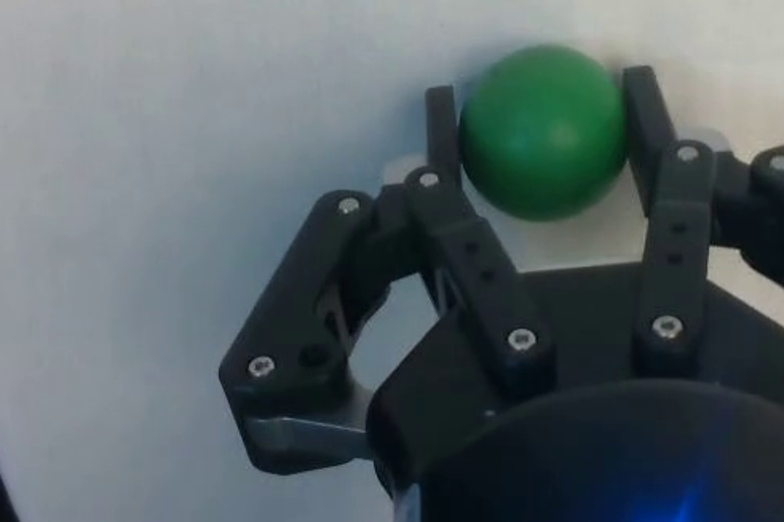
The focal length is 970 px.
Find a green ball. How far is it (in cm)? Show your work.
Position in the image: (543, 130)
Edge pixels: (542, 45), (542, 219)
Size in pixels = 219 − 45 = 174 px
Actual size ≈ 4.4 cm
Distance from the camera = focal length × actual size / size in pixels = 970 × 4.4 / 174 = 24.5 cm
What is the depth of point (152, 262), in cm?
30.8
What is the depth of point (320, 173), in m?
0.285
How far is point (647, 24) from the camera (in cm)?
25.3
